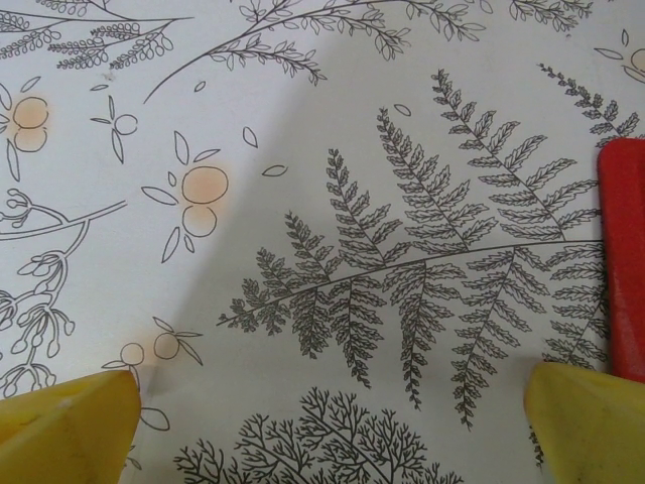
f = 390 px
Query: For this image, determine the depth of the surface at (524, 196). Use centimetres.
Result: 10.2 centimetres.
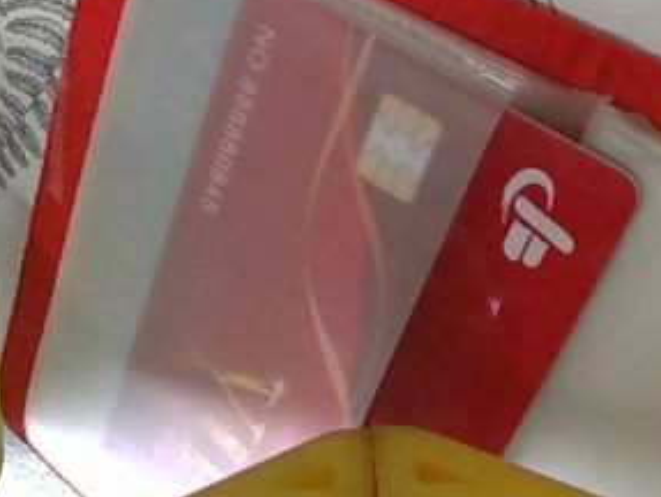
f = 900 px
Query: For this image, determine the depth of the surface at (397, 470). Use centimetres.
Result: 8.2 centimetres.
